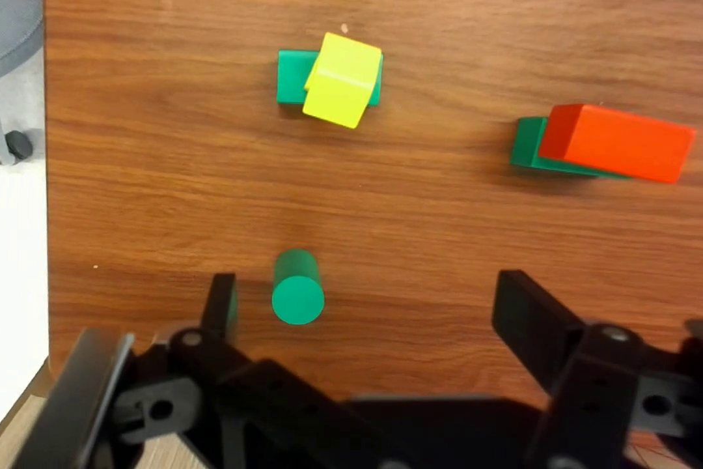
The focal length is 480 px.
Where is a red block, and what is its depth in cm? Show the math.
Position in the image: (627, 141)
Endpoints: (610, 172), (624, 112)
Size in pixels = √((624 − 610)² + (172 − 112)²) = 62 px
Actual size ≈ 3.1 cm
Distance = focal length × actual size ÷ size in pixels = 480 × 3.1 ÷ 62 = 24.0 cm
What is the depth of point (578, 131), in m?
0.251
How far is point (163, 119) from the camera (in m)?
0.316
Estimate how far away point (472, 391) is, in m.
0.355
